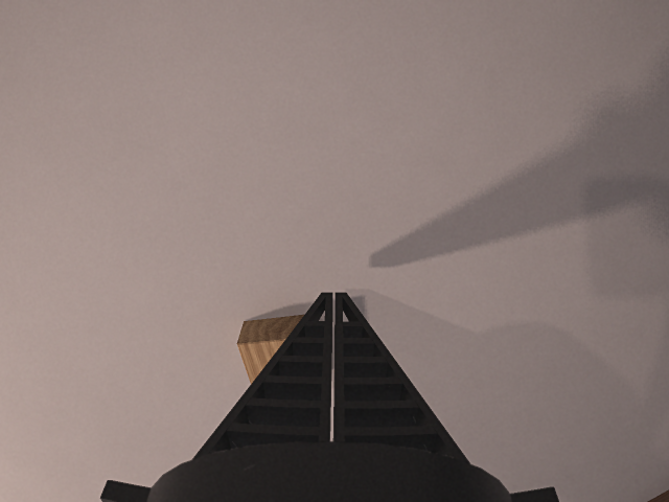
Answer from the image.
> Say the depth of the point at (451,147). Give it in cm.
14.4
> How far is the point at (642,183) from me, looking through this camera, in cm?
14.8
> Can you measure the point at (56,97) to the point at (451,147), in cm?
14.9
> The point at (96,290) is how far from the camera, in cm?
16.9
> Please report the distance between the lens and the point at (118,224). Give it in cm.
15.5
> Depth estimate for the point at (247,42), please. Give it in cm.
12.8
